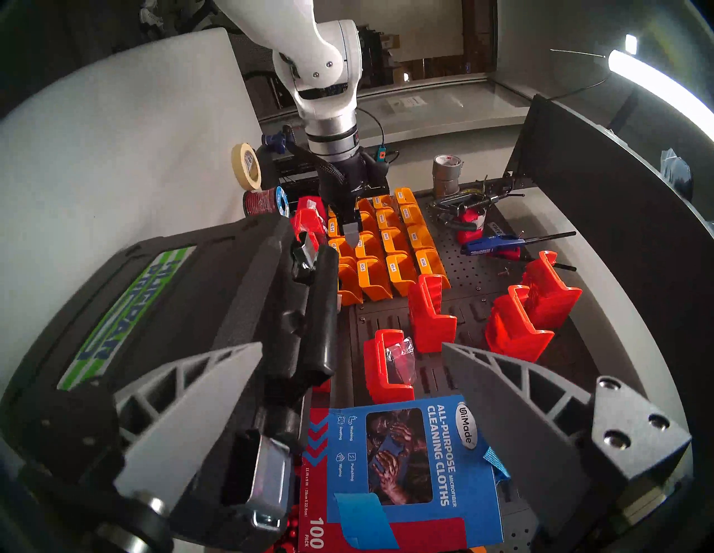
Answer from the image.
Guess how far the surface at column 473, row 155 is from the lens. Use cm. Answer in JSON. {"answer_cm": 131}
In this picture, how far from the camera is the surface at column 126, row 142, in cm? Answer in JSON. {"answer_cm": 30}
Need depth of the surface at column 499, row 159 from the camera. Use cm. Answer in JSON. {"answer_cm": 125}
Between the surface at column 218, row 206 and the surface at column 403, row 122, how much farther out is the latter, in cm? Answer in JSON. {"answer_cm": 89}
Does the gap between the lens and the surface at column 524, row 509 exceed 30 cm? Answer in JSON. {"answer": true}
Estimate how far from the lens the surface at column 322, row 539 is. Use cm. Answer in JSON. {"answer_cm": 26}
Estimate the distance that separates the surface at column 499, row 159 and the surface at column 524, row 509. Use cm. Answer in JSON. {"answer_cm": 138}
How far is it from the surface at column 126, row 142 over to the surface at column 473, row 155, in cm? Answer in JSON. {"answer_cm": 142}
